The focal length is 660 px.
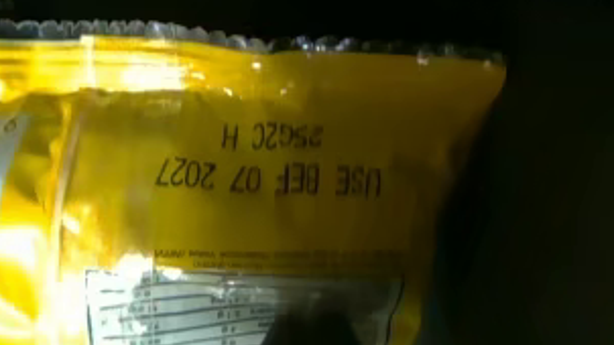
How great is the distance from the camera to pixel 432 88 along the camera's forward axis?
0.10m

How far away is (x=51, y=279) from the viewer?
91 millimetres

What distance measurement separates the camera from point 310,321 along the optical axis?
9.4 centimetres

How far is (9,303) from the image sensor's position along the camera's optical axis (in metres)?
0.09

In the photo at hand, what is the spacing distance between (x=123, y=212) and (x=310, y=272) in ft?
0.09

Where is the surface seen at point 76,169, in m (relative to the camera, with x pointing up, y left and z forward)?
(0.001, 0.031, 0.089)

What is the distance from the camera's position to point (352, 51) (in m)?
0.09

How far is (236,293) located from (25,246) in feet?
0.10

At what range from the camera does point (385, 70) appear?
92 mm

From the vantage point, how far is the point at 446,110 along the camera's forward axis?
97 mm

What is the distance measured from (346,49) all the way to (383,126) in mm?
12

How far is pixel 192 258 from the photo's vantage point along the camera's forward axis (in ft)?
0.30

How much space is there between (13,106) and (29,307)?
0.092ft

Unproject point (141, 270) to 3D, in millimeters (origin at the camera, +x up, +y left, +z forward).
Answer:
(-13, 23, 92)

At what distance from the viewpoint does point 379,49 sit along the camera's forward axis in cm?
9.2

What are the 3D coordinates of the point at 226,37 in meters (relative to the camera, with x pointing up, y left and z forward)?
(0.019, 0.011, 0.090)
